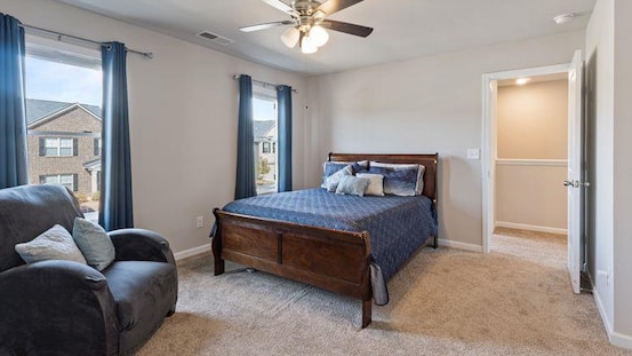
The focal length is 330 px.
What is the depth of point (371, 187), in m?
3.86
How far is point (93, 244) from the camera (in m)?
2.21
